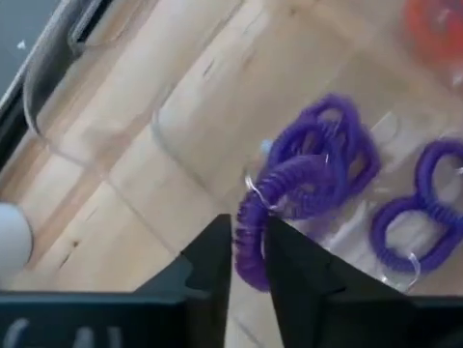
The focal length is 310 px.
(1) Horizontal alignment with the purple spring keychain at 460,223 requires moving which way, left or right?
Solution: Right.
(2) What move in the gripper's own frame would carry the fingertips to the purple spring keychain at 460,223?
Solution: 0.132 m right, 0.035 m down and 0.070 m forward.
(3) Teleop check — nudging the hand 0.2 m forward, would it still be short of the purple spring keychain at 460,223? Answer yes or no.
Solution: No.
